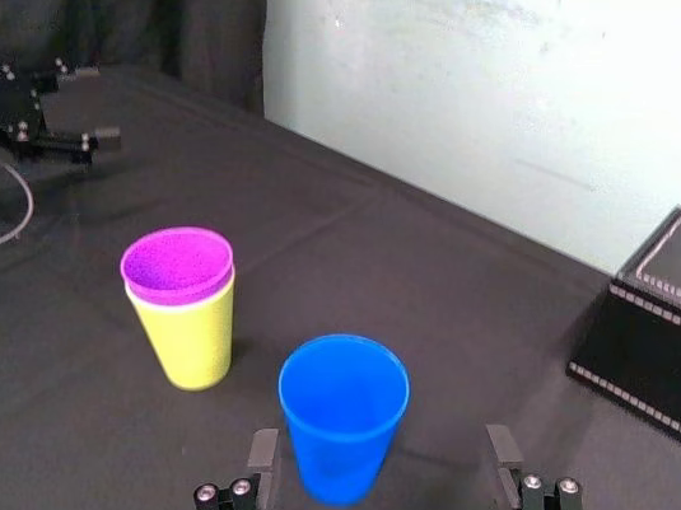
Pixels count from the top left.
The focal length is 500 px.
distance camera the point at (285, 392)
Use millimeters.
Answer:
243 mm
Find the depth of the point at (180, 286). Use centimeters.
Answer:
33.2 cm
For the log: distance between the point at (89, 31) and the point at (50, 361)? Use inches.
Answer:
26.0 in
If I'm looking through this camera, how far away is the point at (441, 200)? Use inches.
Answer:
21.9 in
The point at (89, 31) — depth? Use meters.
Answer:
0.814 m
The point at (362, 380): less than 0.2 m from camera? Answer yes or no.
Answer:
No
